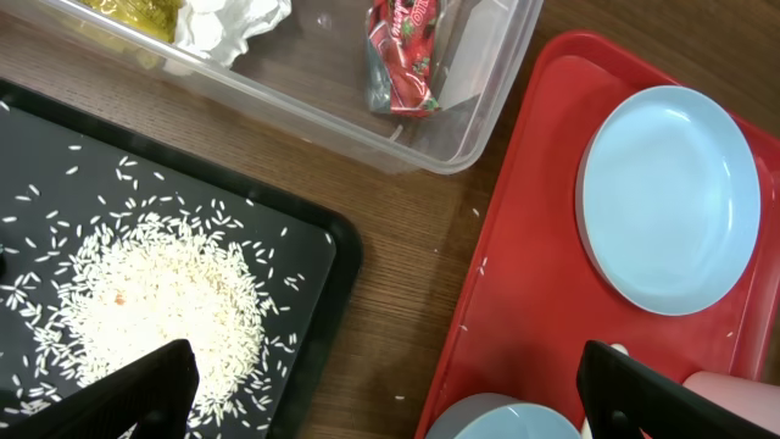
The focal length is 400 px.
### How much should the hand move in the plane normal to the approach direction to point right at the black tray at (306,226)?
Left 5.4 cm, then down 4.4 cm

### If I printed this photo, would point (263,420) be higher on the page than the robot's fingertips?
No

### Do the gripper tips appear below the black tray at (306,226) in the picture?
Yes

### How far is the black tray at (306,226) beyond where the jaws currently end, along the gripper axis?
15.9 cm

